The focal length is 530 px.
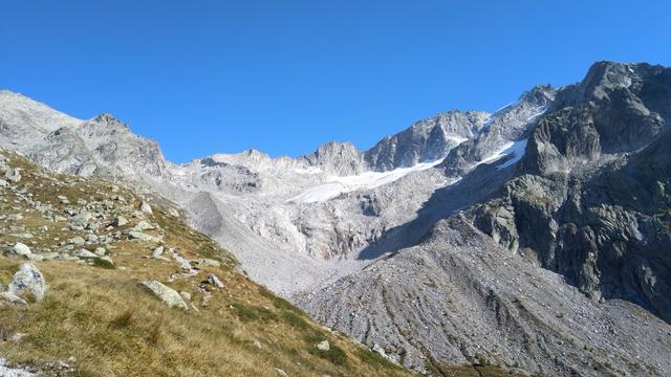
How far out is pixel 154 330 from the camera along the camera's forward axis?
15758 millimetres

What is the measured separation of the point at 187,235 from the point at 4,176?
24.2 meters

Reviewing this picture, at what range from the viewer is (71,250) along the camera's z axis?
108 feet

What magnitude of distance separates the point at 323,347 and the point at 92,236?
18098 mm

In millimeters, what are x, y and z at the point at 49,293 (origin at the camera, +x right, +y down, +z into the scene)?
(-8204, 3026, 15266)

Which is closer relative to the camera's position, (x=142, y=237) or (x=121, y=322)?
(x=121, y=322)

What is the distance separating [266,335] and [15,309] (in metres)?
19.2

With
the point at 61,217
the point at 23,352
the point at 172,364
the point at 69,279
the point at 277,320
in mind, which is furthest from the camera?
the point at 61,217

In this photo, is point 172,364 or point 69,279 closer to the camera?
point 172,364

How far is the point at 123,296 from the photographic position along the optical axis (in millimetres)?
17547

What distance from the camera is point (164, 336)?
51.9 feet

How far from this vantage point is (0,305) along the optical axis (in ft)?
45.2

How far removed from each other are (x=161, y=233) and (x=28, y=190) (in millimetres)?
15302

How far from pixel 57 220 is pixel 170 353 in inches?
1265

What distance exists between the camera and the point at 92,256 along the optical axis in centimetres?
3189

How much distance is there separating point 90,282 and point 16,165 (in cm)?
4751

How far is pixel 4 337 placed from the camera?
12719 mm

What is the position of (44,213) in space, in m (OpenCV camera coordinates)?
(-24.06, 2.04, 43.97)

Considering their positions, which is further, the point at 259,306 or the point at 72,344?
the point at 259,306

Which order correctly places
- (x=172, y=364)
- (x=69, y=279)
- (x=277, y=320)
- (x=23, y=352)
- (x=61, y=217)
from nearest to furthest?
1. (x=23, y=352)
2. (x=172, y=364)
3. (x=69, y=279)
4. (x=277, y=320)
5. (x=61, y=217)

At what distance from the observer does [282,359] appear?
24.4 m

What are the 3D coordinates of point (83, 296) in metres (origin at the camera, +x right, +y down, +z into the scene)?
(-7.43, 3.20, 15.66)

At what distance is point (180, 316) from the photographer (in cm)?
1955
